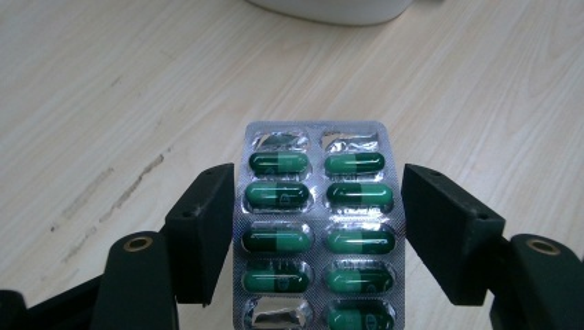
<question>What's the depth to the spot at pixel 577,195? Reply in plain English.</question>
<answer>The z-distance from the camera to the spot at pixel 577,195 is 0.195 m.</answer>
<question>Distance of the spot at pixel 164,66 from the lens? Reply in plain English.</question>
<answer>The spot at pixel 164,66 appears at a camera distance of 0.248 m.</answer>
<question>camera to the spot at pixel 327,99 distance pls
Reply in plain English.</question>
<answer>The range from the camera to the spot at pixel 327,99 is 0.231 m.</answer>
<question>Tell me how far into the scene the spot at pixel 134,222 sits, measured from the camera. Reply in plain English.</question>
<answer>The spot at pixel 134,222 has a depth from the camera of 0.204 m.</answer>
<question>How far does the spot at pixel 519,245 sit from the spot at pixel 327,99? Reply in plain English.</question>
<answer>The actual distance between the spot at pixel 327,99 and the spot at pixel 519,245 is close to 0.182 m.</answer>
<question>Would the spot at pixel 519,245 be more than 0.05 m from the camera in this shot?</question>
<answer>yes</answer>
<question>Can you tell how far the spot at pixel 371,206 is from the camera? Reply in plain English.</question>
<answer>The photo places the spot at pixel 371,206 at a depth of 0.086 m.</answer>
